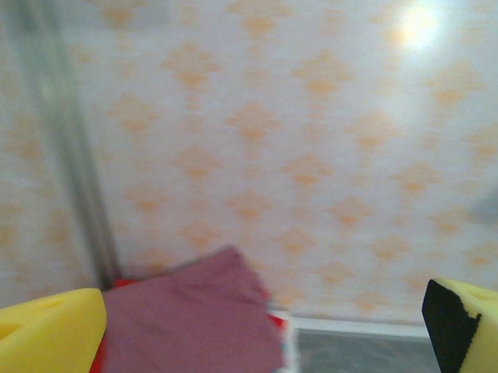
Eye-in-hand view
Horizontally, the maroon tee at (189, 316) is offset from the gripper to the left.
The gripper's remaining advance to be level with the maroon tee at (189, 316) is 25.4 cm.
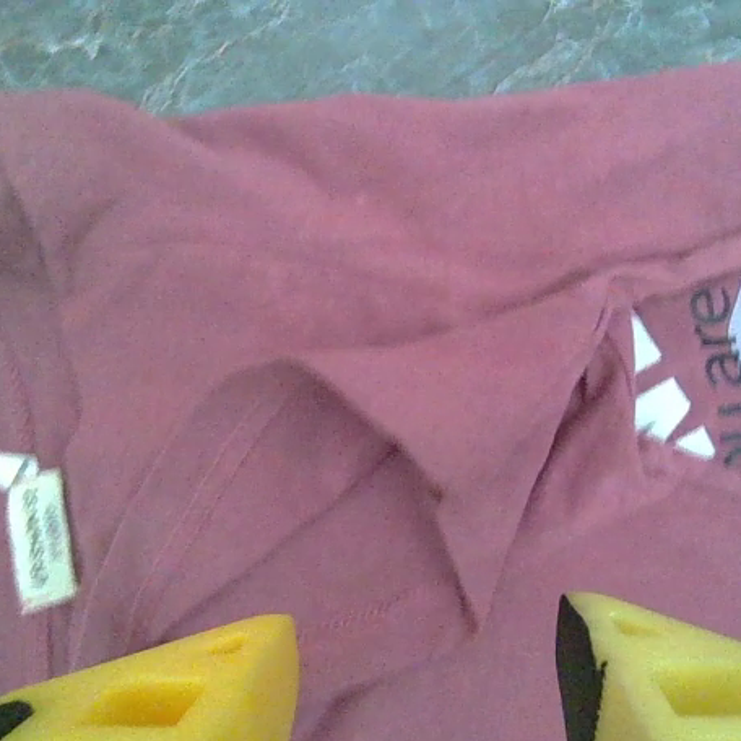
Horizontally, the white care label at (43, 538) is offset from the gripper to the left.
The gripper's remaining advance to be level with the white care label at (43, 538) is 8.7 cm.
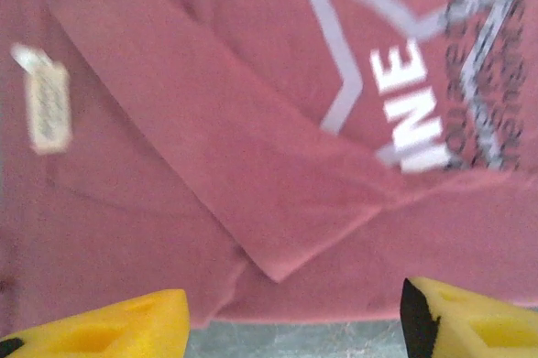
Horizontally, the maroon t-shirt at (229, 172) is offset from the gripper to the left.
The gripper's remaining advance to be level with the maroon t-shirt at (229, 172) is 10.2 cm.
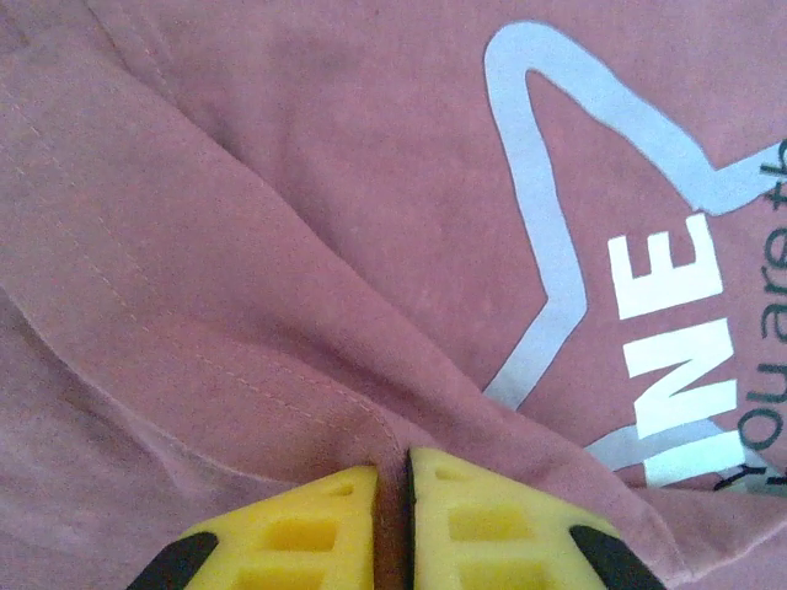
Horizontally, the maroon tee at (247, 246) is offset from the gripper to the left.
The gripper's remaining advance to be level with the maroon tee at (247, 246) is 3.4 cm.
